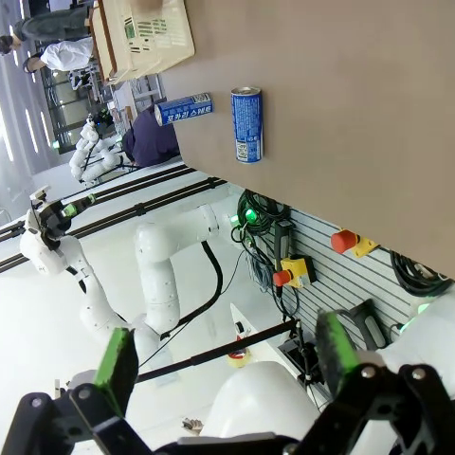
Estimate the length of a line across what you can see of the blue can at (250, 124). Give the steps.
Actual size ≈ 4.9 cm
Endpoints: (234, 125), (261, 124)
Apparent size = √((261 − 234)² + (125 − 124)²) = 27 px
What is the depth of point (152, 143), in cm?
215.3
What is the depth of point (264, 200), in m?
0.994
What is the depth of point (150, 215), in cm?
174.8
